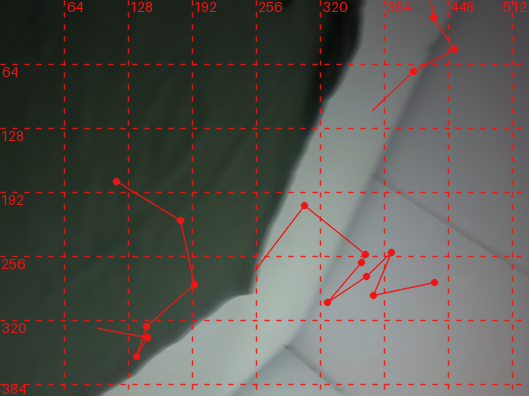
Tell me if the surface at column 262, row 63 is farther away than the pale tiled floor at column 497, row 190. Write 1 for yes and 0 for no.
0
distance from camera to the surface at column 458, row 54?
40.0in
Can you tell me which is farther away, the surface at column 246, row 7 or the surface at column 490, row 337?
The surface at column 490, row 337
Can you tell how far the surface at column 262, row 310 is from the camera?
41.7in
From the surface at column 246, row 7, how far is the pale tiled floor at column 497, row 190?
24.7in
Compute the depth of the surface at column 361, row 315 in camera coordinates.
48.7in
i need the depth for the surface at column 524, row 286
42.1in
